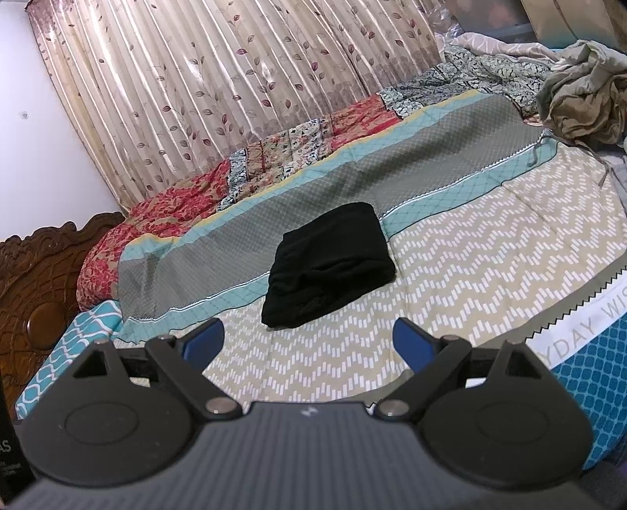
The real-world distance between the spot at (472, 209) and the spot at (178, 298) is approximately 30.2 inches.
The spot at (510, 333) appears at a camera distance of 9.1 inches.
Relative to the camera, the spot at (472, 209) sits at a depth of 17.0 inches.
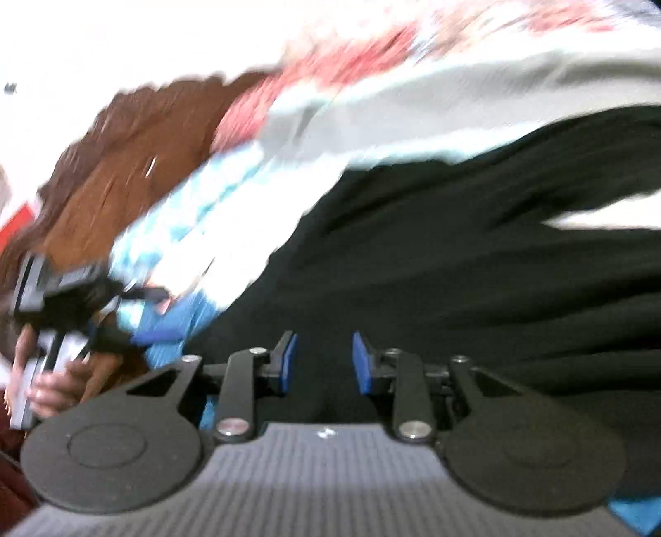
The real-world distance between the spot at (451, 379) and the spot at (412, 405) is approximately 0.9 inches.
The spot at (246, 387) appears at a camera distance of 2.8 inches.
Relative to the camera, the spot at (366, 500) sits at a depth of 1.5 inches.
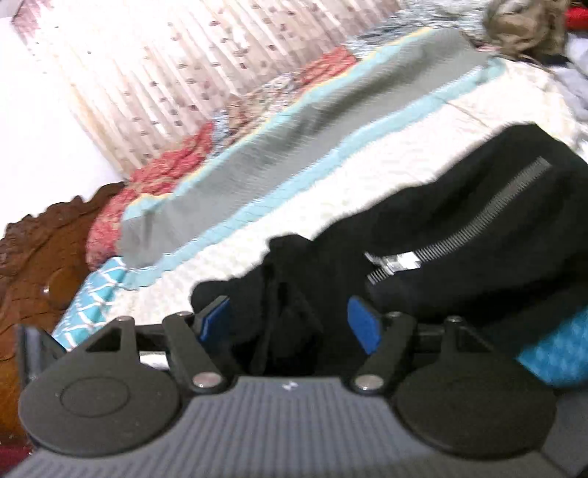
The real-world distance between the spot at (502, 102) and the spot at (86, 380) is approximately 20.9 inches.
The spot at (502, 102) appears at a camera distance of 11.8 inches.
Relative to the camera, the spot at (298, 464) sits at a depth of 1.3 inches.
